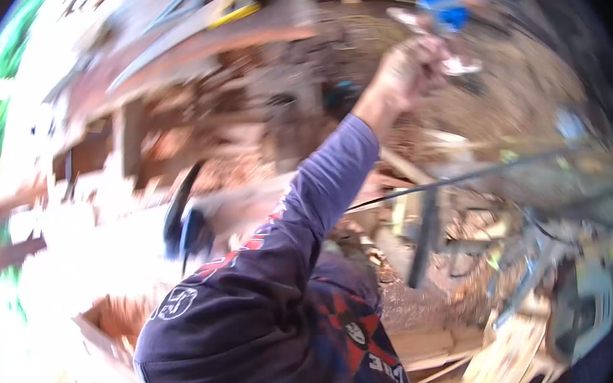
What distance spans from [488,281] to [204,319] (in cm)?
218.0

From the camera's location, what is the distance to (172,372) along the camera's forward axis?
9.1cm

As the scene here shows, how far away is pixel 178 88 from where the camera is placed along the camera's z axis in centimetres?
114.1

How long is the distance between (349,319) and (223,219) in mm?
511

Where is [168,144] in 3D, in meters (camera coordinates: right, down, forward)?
(-0.886, -0.324, 1.246)

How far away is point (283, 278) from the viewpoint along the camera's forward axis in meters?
0.226

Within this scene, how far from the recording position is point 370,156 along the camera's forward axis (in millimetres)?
319

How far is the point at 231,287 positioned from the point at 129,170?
2.902ft

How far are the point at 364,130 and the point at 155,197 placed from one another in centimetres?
80.9

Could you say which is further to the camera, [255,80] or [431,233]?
[255,80]

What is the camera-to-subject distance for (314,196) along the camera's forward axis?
317 mm

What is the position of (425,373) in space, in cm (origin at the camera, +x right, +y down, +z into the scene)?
(87.8, 128.1, 105.1)

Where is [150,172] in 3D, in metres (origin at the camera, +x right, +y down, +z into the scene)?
(-1.072, -0.148, 1.282)

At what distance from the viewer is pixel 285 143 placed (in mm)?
958

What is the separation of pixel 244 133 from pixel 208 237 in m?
0.620

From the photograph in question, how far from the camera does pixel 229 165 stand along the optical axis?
139.1 centimetres

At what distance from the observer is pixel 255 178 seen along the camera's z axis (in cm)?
140.5

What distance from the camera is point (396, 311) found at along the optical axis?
4.753 feet

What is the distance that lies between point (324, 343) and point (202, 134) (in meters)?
1.269
